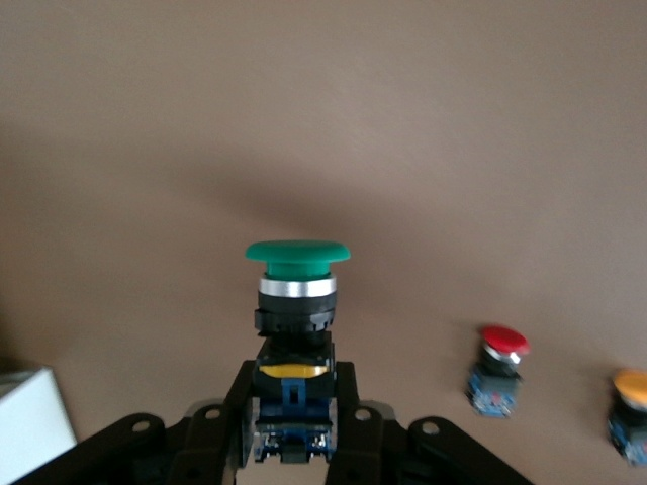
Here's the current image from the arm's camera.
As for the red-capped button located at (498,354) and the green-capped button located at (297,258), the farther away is the red-capped button.
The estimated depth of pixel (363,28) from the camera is thirty-one centimetres.
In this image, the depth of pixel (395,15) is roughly thirty-one centimetres.
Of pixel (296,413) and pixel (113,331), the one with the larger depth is pixel (113,331).
